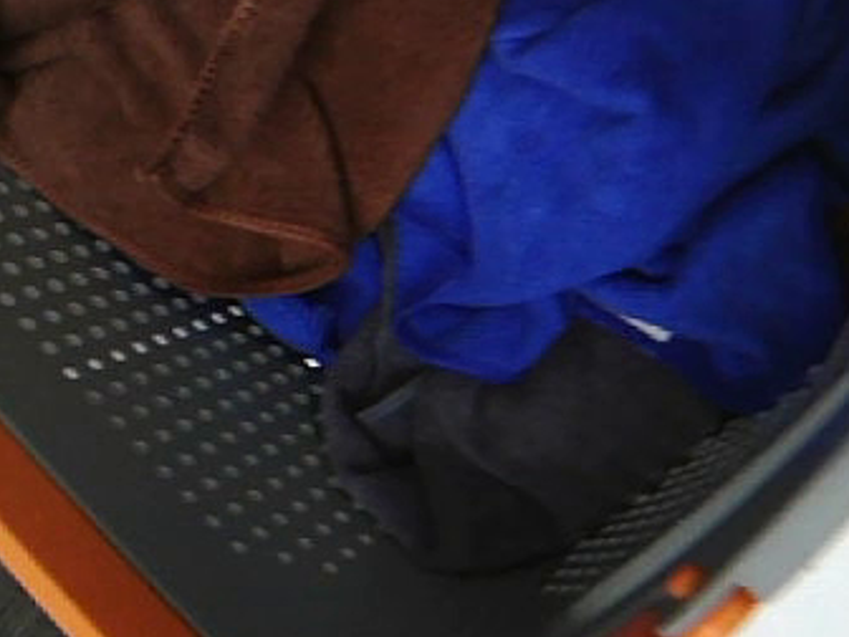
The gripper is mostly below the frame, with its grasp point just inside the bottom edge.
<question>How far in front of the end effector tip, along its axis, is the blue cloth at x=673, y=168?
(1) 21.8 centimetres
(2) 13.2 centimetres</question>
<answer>1</answer>
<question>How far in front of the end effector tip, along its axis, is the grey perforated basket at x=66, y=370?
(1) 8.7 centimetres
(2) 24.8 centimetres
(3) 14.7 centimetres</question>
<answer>2</answer>
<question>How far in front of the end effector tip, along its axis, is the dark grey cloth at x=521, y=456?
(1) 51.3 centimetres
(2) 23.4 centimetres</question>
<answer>2</answer>
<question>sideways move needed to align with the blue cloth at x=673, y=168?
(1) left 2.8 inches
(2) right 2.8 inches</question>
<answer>2</answer>
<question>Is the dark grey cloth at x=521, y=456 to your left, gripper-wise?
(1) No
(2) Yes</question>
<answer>1</answer>
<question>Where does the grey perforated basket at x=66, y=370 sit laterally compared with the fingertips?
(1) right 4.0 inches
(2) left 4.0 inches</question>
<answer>2</answer>
